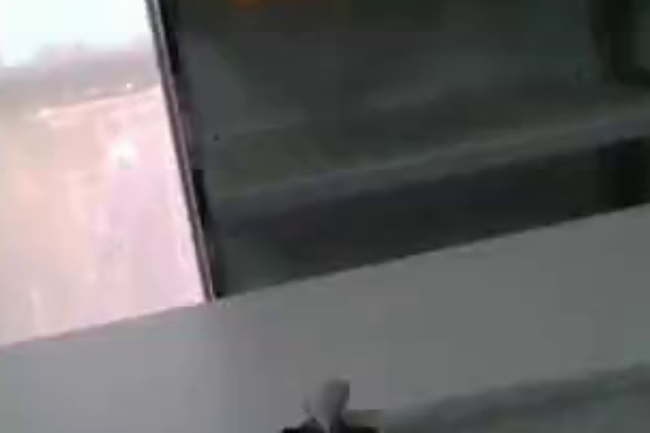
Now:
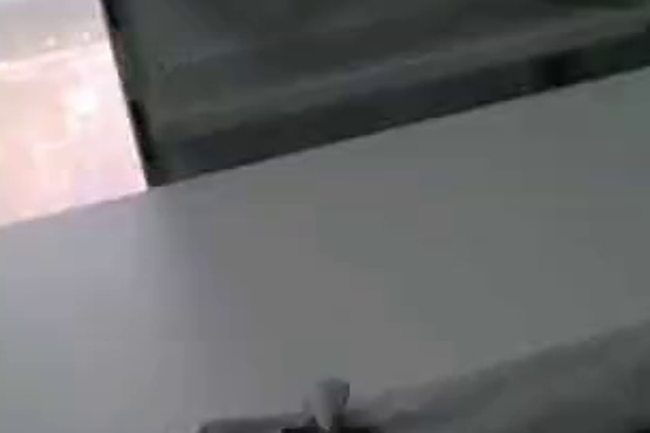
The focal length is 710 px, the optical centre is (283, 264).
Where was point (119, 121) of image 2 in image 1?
[169, 187]
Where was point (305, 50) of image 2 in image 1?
[365, 126]
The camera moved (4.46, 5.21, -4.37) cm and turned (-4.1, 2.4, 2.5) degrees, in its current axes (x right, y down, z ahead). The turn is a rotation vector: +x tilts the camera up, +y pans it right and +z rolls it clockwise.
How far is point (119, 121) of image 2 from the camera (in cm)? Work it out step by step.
Match in image 1: (169, 187)
Lens distortion: small
Without the rotation = (169, 187) rotated by (4.1, -2.4, -2.5) degrees = (132, 140)
Disparity in y = 140 - 121 = 19 px
Pixels from centre = 140 - 264 = -124 px
Depth = (focal length · move down - pixels from centre · move ahead) / disparity = (710 · 5.21 - (-124) · (-4.37)) / 19 = (3699.1 - 541.88) / 19 = 3157.22 / 19 = 166.2 cm
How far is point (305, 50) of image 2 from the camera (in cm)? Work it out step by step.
Match in image 1: (365, 126)
Lens distortion: small
Without the rotation = (365, 126) rotated by (4.1, -2.4, -2.5) degrees = (329, 70)
Disparity in x = 329 - 305 = 24 px
Pixels from centre = 329 - 283 = 46 px
Depth = (focal length · move right - pixels from centre · move ahead) / disparity = (710 · 4.46 - 46 · (-4.37)) / 24 = (3166.6 - (-201.02)) / 24 = 3367.62 / 24 = 140.3 cm
